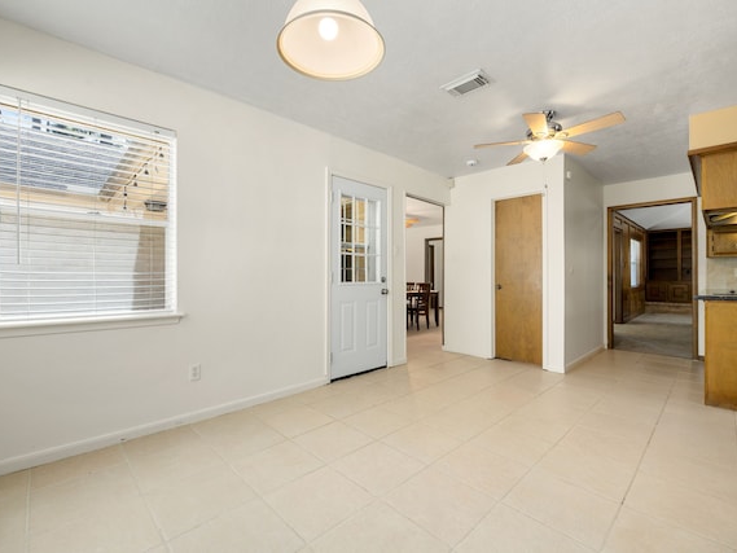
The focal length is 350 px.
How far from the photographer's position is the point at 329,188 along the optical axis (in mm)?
3617

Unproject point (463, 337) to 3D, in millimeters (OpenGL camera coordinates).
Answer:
(1348, -868, -5043)

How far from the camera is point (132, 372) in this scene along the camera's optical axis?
7.99 feet

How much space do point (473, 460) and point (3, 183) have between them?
3.23 m

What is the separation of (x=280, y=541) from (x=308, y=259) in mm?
2362

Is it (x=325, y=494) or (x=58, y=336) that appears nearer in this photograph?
(x=325, y=494)

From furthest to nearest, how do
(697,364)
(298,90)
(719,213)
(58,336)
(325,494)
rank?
(697,364) → (719,213) → (298,90) → (58,336) → (325,494)

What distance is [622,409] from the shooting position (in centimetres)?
299

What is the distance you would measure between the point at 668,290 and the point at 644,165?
26.1 feet

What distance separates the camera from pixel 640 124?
10.9 feet

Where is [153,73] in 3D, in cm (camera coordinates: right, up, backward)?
(-155, 146, -253)

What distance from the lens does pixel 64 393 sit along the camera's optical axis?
7.17 feet

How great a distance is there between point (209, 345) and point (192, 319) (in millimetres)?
251

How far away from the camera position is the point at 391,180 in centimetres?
429

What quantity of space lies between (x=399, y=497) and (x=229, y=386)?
1727 millimetres

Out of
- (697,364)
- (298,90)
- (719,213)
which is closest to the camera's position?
(298,90)

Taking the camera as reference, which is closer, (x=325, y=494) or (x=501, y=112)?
(x=325, y=494)

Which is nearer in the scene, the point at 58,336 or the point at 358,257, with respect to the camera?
the point at 58,336

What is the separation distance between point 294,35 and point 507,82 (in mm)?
1863

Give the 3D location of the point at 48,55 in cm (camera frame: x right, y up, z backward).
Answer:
(-195, 135, -214)

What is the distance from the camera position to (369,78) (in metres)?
2.56

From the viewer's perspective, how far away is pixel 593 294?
204 inches

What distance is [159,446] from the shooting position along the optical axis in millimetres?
2344
